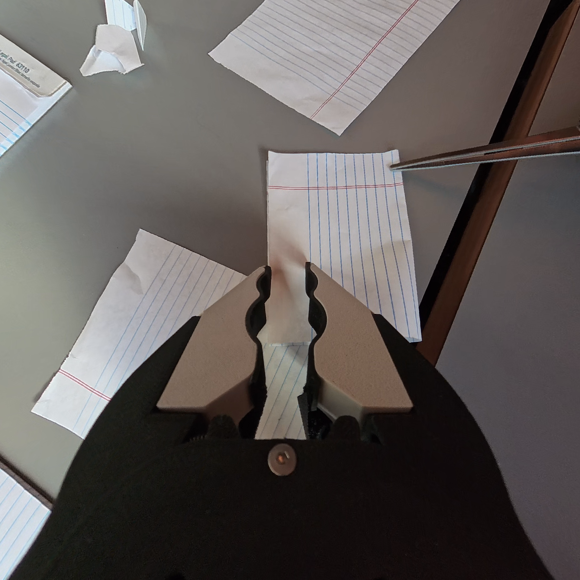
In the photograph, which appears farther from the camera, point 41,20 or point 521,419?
point 41,20

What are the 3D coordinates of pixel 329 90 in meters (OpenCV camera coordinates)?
(0.029, -0.149, 0.181)

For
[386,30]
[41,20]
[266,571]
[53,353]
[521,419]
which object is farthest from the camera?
[41,20]

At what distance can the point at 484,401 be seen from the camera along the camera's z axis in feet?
0.444

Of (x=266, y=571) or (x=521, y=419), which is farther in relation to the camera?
(x=521, y=419)

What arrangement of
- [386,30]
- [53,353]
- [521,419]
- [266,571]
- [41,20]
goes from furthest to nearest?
[41,20]
[386,30]
[53,353]
[521,419]
[266,571]

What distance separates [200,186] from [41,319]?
0.444ft

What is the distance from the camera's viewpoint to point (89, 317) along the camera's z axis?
0.157 m

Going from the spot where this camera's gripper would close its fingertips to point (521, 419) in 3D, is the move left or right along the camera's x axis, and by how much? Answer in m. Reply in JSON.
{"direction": "right", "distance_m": 0.127}

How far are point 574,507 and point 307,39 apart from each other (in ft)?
1.113

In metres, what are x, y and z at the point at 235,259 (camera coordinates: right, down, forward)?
(-0.036, -0.020, 0.160)

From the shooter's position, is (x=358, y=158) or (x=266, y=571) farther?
(x=358, y=158)

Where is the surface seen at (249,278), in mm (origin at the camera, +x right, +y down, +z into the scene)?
(-20, -6, 119)

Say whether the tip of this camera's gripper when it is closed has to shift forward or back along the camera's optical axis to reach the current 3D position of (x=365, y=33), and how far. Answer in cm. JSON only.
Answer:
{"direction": "forward", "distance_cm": 3.5}

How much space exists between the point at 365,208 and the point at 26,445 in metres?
0.253

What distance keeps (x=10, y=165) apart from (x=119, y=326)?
0.157 meters

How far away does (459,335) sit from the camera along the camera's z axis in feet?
0.468

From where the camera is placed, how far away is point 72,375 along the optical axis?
150 millimetres

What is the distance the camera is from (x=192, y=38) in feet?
0.645

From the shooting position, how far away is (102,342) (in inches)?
6.04

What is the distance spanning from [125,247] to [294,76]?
0.177 meters

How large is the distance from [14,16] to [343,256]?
1.159 ft

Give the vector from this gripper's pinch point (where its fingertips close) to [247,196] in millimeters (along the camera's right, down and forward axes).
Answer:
(-29, -50, 15)

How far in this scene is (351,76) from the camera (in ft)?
0.598

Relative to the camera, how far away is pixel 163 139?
0.591 ft

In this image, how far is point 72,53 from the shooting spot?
0.656ft

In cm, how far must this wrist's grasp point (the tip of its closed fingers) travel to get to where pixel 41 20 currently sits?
30.9
